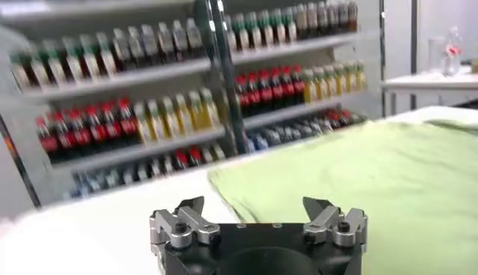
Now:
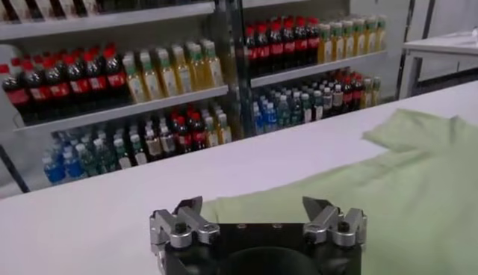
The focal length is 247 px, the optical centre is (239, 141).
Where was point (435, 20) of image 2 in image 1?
[420, 60]
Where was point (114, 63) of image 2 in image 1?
[127, 113]
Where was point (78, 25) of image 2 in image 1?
[100, 84]
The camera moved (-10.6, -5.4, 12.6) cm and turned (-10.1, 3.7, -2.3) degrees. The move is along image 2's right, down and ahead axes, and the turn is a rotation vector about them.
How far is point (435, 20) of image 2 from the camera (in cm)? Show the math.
Same point in image 1: (420, 60)
Lens distortion: small
Without the rotation = (420, 60) rotated by (10.1, -3.7, 2.3) degrees = (413, 21)
Disparity in x = 413 - 435 = -22 px
Pixels from centre = 413 - 239 = 174 px
Depth = (focal length * move right - pixels from centre * move ahead) / disparity = (247 * (-10.6) - 174 * 12.6) / (-22) = (-2618.2 - 2192.4) / (-22) = -4810.6 / (-22) = 218.7 cm
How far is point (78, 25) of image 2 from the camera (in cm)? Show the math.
Same point in image 1: (100, 84)
Lens distortion: small
Without the rotation = (100, 84) rotated by (10.1, -3.7, 2.3) degrees = (72, 26)
Disparity in x = 72 - 78 = -6 px, too small to triangulate
Estimated depth: about 91.4 cm
